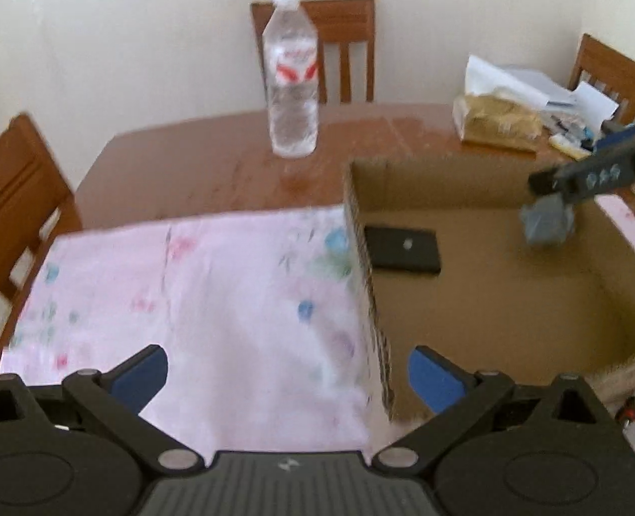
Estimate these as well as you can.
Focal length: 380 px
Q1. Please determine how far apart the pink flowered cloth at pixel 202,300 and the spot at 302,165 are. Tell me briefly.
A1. About 23.3cm, straight-line.

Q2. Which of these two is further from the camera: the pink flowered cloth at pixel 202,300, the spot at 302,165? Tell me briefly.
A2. Probably the spot at 302,165.

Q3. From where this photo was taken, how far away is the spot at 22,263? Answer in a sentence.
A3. I'd estimate 39.0cm.

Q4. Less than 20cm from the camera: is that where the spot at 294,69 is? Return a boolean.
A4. false

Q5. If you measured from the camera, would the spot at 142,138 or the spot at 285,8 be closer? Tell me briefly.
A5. Going with the spot at 285,8.

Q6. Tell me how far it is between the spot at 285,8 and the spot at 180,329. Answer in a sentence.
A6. That's roughly 36.2cm.

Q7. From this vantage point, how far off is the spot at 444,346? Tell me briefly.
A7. 26.2cm.

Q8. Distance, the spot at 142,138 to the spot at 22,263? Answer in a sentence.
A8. My estimate is 28.3cm.

